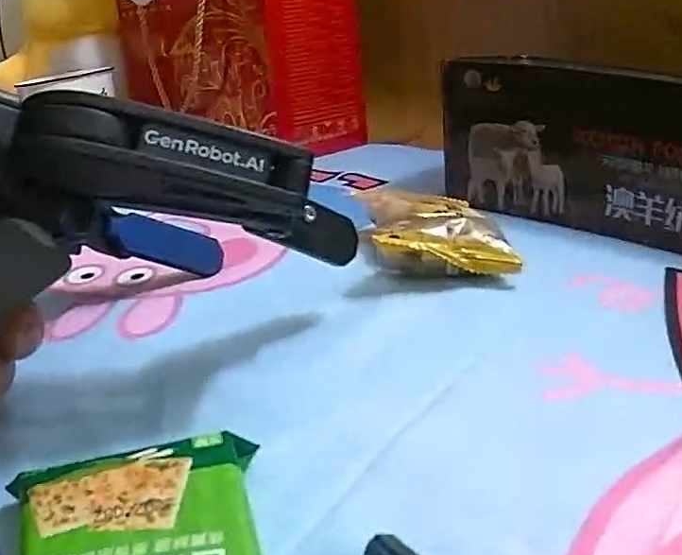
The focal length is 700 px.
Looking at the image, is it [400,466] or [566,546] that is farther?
[400,466]

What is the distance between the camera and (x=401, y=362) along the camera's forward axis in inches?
9.20

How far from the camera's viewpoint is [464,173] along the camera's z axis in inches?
15.25

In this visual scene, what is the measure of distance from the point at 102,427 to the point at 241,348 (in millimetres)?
61

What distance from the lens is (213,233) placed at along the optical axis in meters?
0.37

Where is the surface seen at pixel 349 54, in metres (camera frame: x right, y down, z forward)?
(0.012, -0.175, 0.537)

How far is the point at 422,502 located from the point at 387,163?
1.139ft

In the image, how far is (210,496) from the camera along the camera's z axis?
0.13 metres

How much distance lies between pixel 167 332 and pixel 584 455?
0.527 feet

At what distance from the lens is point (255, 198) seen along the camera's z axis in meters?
0.20

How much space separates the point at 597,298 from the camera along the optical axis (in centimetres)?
27.5

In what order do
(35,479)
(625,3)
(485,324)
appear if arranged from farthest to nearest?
(625,3) > (485,324) > (35,479)

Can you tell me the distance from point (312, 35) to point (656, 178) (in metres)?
0.28

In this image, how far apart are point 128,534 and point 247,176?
0.353 feet

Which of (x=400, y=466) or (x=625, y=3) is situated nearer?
(x=400, y=466)

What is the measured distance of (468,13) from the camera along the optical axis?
1.689 feet

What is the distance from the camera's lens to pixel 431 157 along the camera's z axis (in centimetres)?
50.9

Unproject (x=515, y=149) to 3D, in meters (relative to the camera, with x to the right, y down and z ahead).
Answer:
(0.094, -0.068, 0.364)

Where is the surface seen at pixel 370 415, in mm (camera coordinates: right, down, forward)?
(9, 40, 207)

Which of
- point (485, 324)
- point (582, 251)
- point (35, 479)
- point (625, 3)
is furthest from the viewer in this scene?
point (625, 3)

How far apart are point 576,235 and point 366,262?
112 millimetres

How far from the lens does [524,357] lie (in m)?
0.23

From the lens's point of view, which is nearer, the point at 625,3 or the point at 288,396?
the point at 288,396
